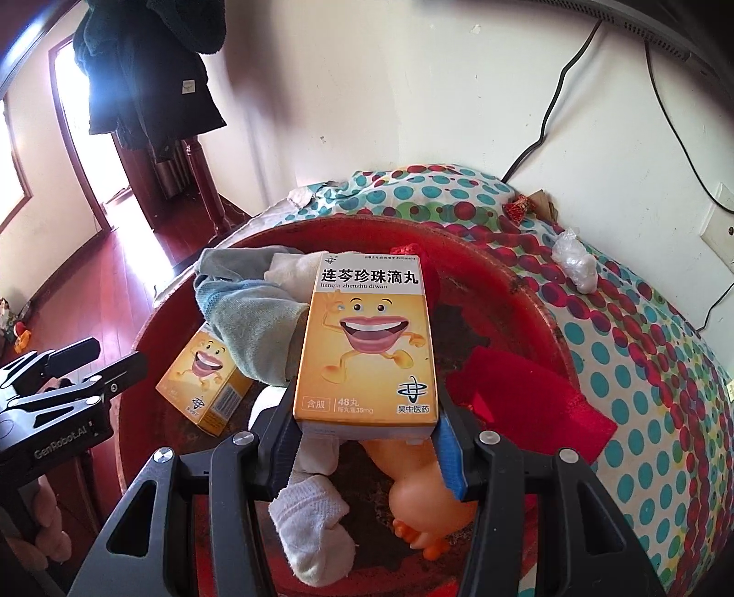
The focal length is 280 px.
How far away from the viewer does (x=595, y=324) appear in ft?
0.762

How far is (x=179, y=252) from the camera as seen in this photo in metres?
1.312

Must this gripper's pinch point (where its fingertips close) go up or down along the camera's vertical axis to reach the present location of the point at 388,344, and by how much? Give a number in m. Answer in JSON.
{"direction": "up", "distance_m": 0.024}

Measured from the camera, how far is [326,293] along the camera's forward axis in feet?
0.401

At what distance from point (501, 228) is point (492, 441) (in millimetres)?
347

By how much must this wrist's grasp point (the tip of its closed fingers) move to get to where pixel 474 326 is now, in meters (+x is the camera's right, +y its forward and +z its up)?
(0.092, 0.102, 0.024)

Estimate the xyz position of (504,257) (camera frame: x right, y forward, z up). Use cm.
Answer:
(16.2, 30.0, 6.3)

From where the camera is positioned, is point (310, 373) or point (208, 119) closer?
point (310, 373)

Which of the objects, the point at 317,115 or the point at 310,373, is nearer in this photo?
the point at 310,373

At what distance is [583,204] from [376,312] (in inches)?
15.52

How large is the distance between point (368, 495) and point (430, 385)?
110mm

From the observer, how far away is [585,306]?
0.248 metres

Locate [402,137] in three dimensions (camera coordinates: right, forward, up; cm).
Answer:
(5.8, 39.6, 28.4)

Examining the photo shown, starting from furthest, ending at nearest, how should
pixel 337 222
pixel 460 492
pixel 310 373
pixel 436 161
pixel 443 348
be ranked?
1. pixel 436 161
2. pixel 337 222
3. pixel 443 348
4. pixel 310 373
5. pixel 460 492

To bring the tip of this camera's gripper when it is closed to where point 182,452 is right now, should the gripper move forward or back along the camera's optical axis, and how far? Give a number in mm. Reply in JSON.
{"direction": "forward", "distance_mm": 35}

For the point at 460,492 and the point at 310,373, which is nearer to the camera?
the point at 460,492

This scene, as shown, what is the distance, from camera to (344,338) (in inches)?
4.27

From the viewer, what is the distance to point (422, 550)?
125 mm

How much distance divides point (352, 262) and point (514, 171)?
13.87 inches

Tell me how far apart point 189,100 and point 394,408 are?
1.013 m

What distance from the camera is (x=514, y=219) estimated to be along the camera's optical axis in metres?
0.347

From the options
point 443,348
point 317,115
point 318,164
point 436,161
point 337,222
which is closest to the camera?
point 443,348

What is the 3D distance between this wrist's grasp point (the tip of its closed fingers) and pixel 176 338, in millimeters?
229

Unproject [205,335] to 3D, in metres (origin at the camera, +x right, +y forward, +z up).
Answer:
(-0.141, 0.219, -0.021)

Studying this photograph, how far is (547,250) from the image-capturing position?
1.023 ft

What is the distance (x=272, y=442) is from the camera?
74 mm

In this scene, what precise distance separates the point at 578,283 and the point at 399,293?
0.912 ft
